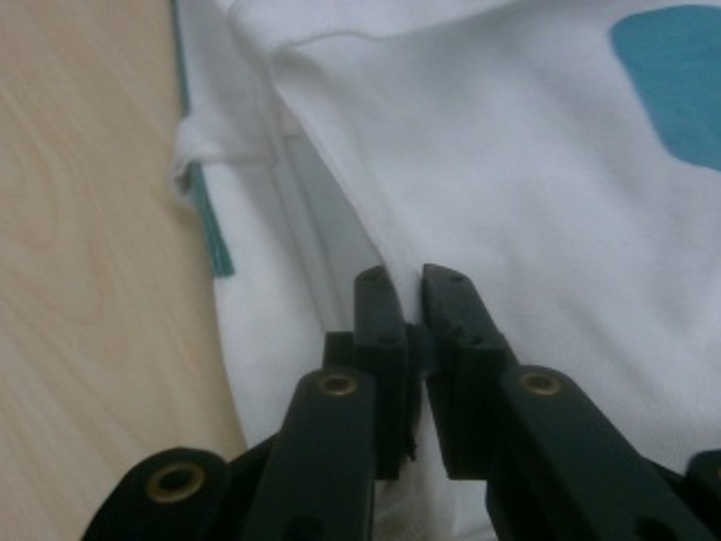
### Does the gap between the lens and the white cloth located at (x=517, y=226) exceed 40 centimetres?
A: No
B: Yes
A

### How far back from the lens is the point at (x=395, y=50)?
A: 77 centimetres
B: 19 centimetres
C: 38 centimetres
B

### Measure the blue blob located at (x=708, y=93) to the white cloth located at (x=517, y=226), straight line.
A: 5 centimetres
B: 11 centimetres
B

